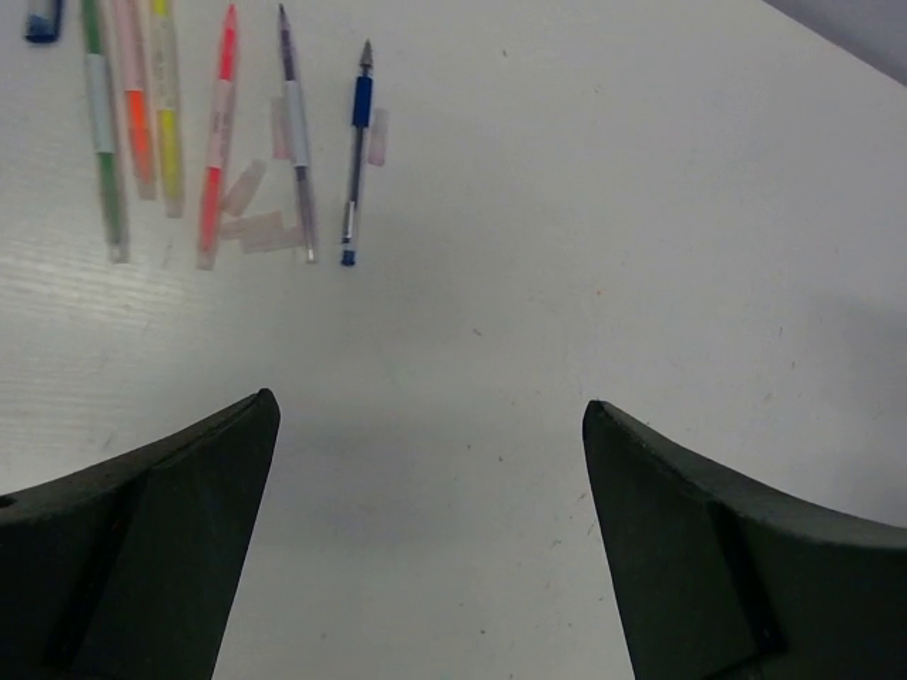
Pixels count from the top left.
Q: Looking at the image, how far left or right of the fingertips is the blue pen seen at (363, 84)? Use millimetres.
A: 50 mm to the left to line up with the blue pen seen at (363, 84).
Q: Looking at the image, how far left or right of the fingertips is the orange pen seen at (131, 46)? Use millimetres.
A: 159 mm to the left to line up with the orange pen seen at (131, 46).
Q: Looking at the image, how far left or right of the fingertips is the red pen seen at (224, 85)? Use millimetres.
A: 120 mm to the left to line up with the red pen seen at (224, 85).
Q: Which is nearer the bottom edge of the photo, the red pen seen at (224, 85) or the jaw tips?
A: The jaw tips are nearer the bottom of the photo than the red pen seen at (224, 85).
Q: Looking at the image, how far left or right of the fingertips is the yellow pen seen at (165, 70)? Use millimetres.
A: 146 mm to the left to line up with the yellow pen seen at (165, 70).
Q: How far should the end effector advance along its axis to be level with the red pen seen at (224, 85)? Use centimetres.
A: 21.5 cm ahead.
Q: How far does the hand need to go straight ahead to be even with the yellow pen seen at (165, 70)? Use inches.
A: Something like 8.2 in.
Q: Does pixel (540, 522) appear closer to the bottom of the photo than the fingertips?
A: Yes.
